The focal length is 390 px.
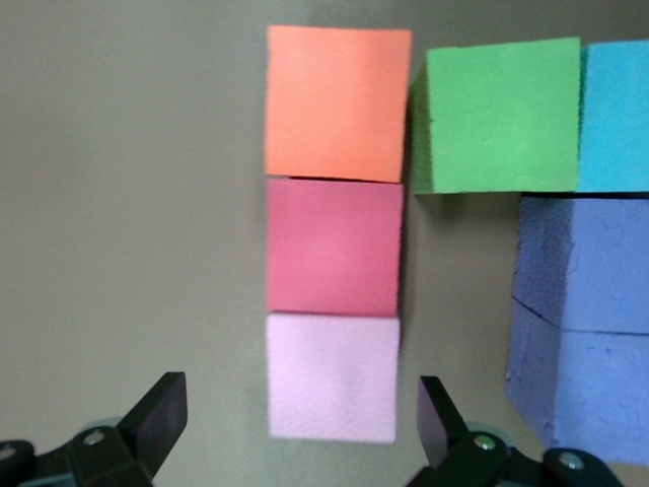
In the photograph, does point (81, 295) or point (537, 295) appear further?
point (81, 295)

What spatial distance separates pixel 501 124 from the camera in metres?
0.160

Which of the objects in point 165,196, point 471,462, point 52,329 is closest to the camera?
point 471,462

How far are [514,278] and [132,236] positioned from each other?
228 millimetres

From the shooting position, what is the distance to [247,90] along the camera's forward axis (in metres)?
0.220

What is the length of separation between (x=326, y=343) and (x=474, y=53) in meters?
0.138

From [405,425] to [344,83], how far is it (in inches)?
7.93

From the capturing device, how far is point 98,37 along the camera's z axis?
0.727 ft

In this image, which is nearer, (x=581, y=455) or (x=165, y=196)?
(x=581, y=455)

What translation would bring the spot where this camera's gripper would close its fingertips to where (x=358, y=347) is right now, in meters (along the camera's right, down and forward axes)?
(0.024, -0.017, 0.015)

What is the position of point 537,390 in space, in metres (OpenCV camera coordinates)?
(0.104, 0.070, 0.192)

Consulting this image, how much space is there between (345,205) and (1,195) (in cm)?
22.2

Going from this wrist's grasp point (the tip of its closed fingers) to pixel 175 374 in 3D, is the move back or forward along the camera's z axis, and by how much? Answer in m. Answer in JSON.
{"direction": "back", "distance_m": 0.019}

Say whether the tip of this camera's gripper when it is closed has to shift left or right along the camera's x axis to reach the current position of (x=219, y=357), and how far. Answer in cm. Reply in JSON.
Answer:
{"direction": "left", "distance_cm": 5.8}

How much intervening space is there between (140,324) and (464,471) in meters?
0.219

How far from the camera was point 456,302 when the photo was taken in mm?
230

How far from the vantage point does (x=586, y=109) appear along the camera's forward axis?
15.6 cm

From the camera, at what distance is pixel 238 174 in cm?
22.8

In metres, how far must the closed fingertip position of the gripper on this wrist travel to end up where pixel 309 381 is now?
0.018

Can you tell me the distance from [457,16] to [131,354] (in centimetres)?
27.7

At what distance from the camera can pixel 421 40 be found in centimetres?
20.8

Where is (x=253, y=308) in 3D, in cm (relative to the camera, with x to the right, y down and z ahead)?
(-4.6, 3.7, 24.0)

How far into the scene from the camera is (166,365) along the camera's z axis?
0.251m

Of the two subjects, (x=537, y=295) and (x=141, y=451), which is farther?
(x=537, y=295)

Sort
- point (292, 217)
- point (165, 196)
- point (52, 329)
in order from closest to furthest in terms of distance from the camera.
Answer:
1. point (292, 217)
2. point (165, 196)
3. point (52, 329)

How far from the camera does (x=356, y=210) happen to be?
0.172 m

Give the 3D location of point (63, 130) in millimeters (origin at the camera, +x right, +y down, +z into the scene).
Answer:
(-158, -70, 232)
